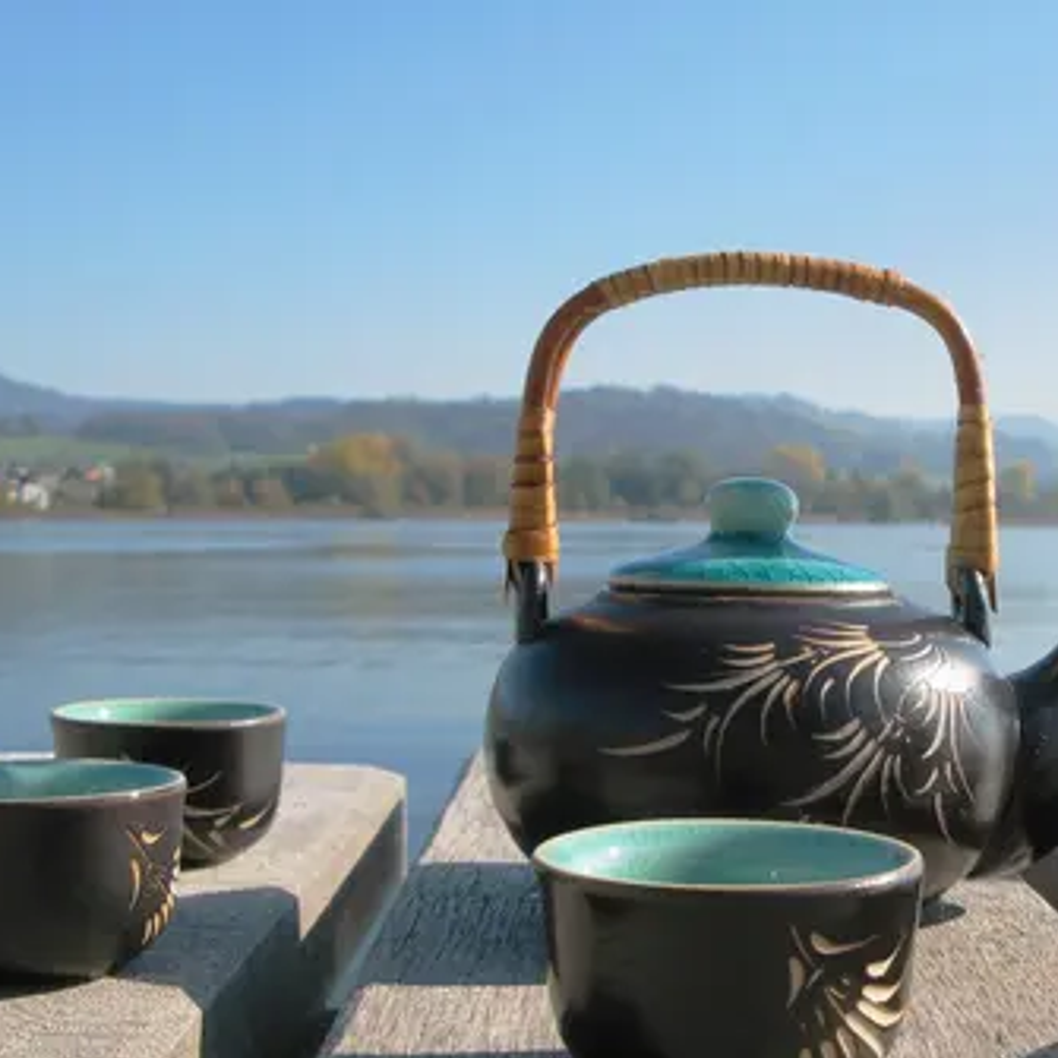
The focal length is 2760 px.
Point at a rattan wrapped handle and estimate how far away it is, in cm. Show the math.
Location: (762, 273)
Edges: (529, 374), (990, 418)
Size in the image = sqrt((990 - 529)^2 + (418 - 374)^2) = 463 px
Actual size: about 13.2 cm
Depth = focal length * actual size / size in the image = 2760 * 13.2 / 463 = 78.7 cm
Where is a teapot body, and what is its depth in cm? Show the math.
Location: (756, 718)
Edges: (491, 705), (1015, 731)
Size in the image = sqrt((1015 - 491)^2 + (731 - 705)^2) = 525 px
Actual size: about 13.6 cm
Depth = focal length * actual size / size in the image = 2760 * 13.6 / 525 = 71.5 cm
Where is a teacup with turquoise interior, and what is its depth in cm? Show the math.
Location: (727, 958)
Edges: (547, 949), (911, 964)
Size in the image = sqrt((911 - 547)^2 + (964 - 949)^2) = 364 px
Actual size: about 7.6 cm
Depth = focal length * actual size / size in the image = 2760 * 7.6 / 364 = 57.6 cm
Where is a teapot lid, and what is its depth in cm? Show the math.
Location: (750, 554)
Edges: (623, 563), (889, 585)
Size in the image = sqrt((889 - 623)^2 + (585 - 563)^2) = 267 px
Actual size: about 7.2 cm
Depth = focal length * actual size / size in the image = 2760 * 7.2 / 267 = 74.4 cm
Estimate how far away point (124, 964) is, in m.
0.698
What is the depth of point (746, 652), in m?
0.711
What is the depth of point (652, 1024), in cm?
57.7
